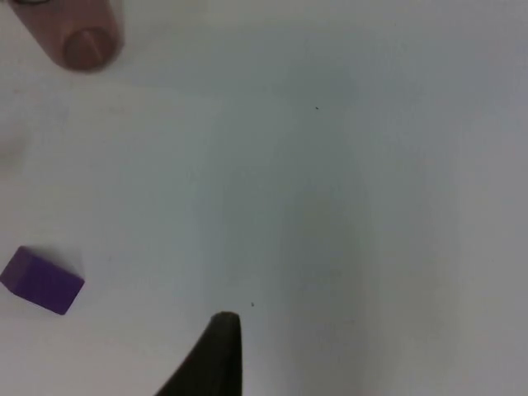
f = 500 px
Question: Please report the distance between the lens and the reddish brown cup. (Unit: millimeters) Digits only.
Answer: 377

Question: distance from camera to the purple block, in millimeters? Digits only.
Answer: 347

